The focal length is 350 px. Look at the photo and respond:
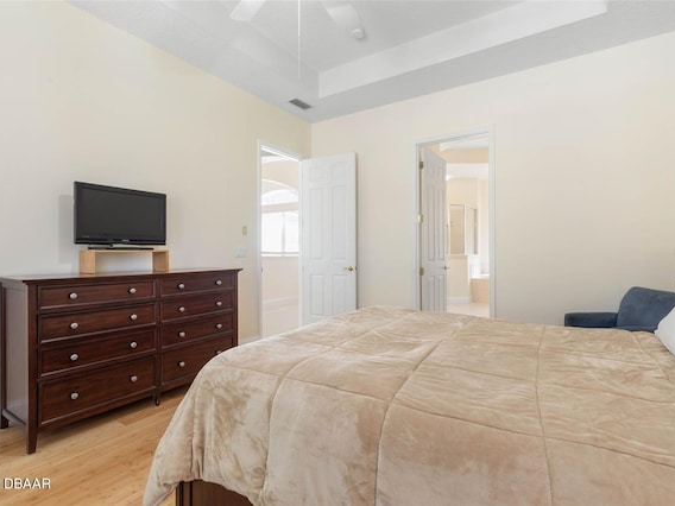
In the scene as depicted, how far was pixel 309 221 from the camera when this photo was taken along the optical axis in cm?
461

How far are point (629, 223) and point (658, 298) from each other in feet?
2.87

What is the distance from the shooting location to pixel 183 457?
1256 millimetres

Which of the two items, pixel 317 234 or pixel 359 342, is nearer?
pixel 359 342

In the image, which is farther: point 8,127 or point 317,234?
point 317,234

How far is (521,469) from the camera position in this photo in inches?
30.5

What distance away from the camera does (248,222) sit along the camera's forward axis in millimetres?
3928

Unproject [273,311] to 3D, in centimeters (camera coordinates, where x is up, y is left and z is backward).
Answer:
(-107, 116, -631)

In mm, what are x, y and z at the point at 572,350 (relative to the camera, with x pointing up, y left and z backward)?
(-410, -981, -1458)

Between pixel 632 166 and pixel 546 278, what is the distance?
3.85 feet

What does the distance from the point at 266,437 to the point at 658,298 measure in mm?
2778

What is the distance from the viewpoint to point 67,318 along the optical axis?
80.5 inches

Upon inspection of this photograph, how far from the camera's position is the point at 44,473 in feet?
5.76

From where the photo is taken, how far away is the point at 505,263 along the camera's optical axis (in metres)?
3.53

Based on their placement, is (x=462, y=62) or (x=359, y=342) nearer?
(x=359, y=342)

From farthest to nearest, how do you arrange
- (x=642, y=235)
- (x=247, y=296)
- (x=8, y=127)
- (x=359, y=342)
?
(x=247, y=296)
(x=642, y=235)
(x=8, y=127)
(x=359, y=342)

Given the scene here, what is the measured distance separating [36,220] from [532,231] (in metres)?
4.09

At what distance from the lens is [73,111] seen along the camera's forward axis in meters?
2.54

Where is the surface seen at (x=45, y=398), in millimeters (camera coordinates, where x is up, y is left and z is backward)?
(-824, 1651, -1961)

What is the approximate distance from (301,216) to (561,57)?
3.22m

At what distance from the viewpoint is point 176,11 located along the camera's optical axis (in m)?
2.64

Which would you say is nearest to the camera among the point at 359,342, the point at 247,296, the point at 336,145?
the point at 359,342

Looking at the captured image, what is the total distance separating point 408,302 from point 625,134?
2532 mm
